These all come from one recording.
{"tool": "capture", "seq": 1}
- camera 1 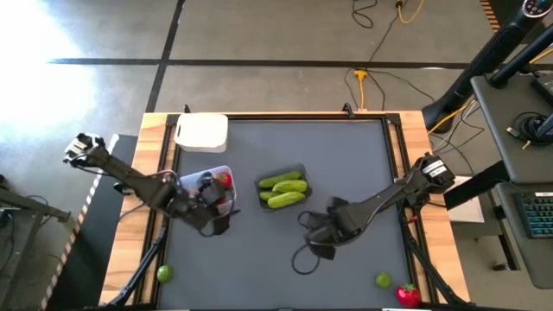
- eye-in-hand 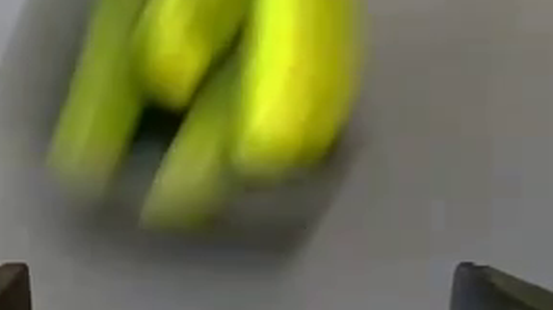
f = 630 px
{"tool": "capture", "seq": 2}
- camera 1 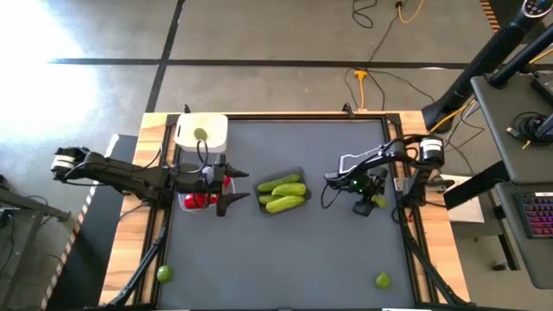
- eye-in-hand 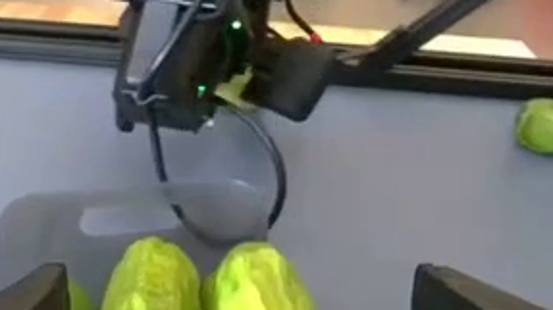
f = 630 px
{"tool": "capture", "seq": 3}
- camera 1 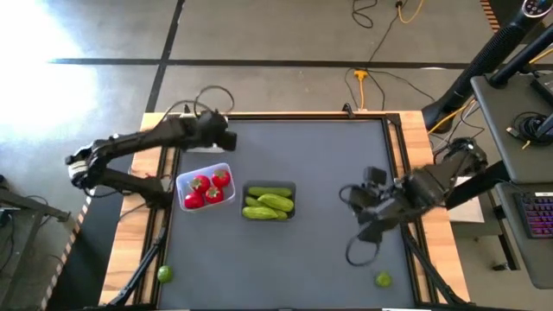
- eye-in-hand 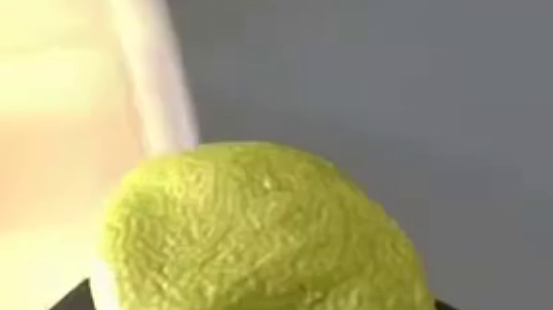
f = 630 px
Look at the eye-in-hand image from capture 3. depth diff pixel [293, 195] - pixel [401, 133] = -23.7 centimeters
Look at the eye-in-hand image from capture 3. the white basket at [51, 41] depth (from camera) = 26.9 centimeters
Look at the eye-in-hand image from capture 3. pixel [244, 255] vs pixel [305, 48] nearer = pixel [244, 255]
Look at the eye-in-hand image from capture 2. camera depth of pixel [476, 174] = 54.9 centimeters
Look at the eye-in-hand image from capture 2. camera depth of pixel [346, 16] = 92.5 centimeters
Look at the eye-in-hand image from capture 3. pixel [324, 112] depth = 31.0 centimeters
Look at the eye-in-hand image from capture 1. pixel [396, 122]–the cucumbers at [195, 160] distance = 13.0 centimeters
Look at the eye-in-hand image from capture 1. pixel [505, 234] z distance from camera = 30.7 centimeters
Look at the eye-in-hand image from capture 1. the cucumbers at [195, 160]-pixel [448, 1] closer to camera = the cucumbers at [195, 160]
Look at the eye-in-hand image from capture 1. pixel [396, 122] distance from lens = 33.7 centimeters
